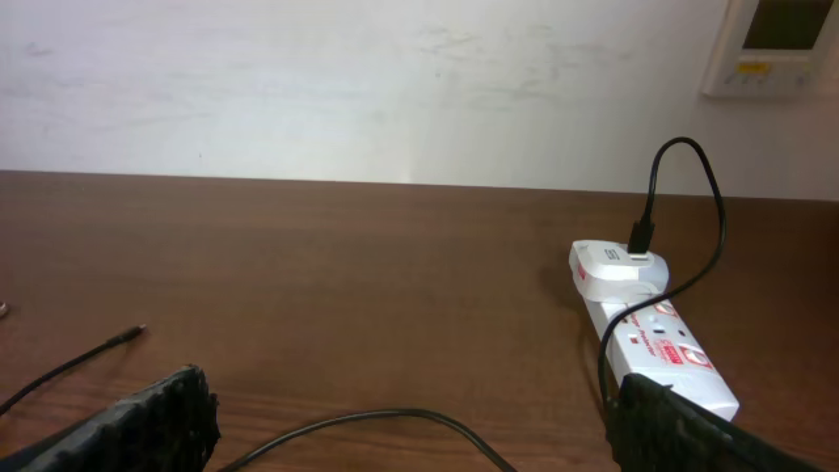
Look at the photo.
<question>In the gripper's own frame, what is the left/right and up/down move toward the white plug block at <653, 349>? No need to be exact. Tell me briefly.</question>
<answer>Move 17 centimeters right and 13 centimeters down.</answer>
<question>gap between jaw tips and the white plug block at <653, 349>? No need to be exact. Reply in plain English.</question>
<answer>Distance from the fingertips to the white plug block at <653, 349>: 28 centimeters.</answer>
